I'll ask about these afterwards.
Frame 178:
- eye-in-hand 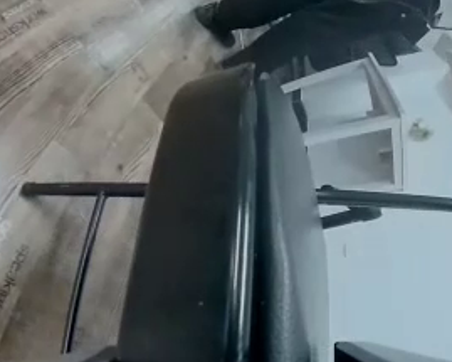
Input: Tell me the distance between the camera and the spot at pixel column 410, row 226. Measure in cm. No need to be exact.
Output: 133 centimetres
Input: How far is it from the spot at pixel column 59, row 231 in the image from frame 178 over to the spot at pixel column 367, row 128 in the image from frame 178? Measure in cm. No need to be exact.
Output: 141 centimetres
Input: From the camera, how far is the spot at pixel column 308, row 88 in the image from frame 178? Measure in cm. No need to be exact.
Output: 262 centimetres
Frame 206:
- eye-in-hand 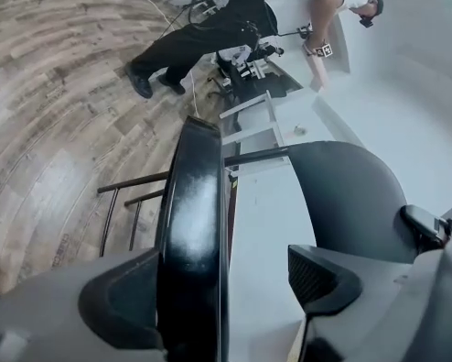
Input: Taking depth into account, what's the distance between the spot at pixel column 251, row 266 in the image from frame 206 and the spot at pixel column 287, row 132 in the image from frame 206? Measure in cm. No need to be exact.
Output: 176 centimetres
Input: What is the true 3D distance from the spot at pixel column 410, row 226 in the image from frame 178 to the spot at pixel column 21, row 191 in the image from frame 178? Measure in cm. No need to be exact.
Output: 178 centimetres
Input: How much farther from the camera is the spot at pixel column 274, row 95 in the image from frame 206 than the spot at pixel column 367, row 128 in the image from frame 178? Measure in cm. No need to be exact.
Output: 67 centimetres
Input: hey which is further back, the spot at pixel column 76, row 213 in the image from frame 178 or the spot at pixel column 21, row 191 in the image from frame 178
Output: The spot at pixel column 76, row 213 in the image from frame 178
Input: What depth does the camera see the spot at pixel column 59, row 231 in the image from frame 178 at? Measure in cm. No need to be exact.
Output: 43 centimetres
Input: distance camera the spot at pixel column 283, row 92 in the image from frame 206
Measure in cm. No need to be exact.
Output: 189 centimetres
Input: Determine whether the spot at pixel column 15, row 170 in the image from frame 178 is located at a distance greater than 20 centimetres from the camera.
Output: Yes
